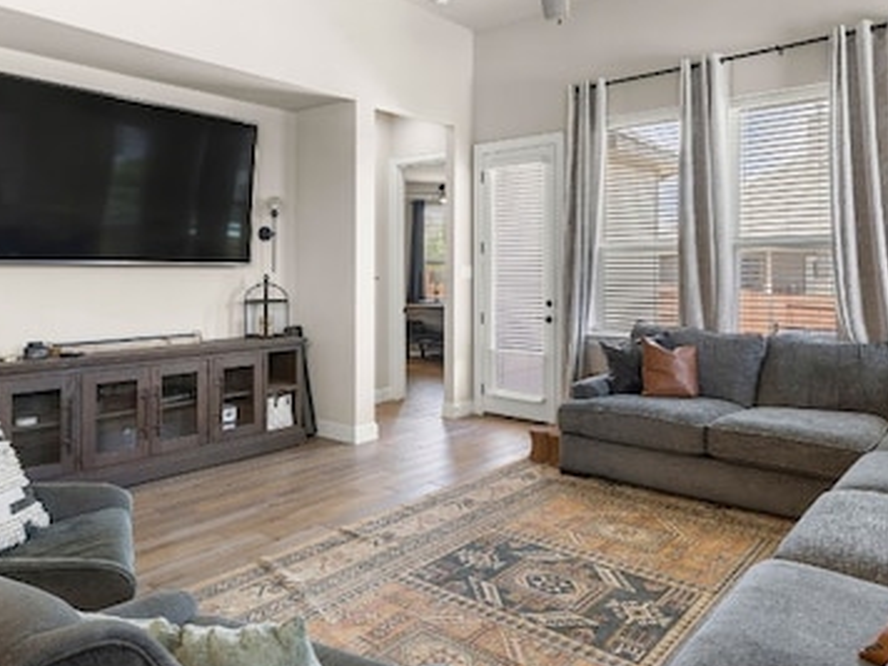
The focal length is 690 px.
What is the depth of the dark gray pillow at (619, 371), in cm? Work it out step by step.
Opposite edges: (622, 342), (622, 394)
Physical size ≈ 32.9 cm
Size in the image = 394 − 342 = 52 px
Depth = focal length × physical size ÷ size in the image = 690 × 32.9 ÷ 52 = 436.6 cm
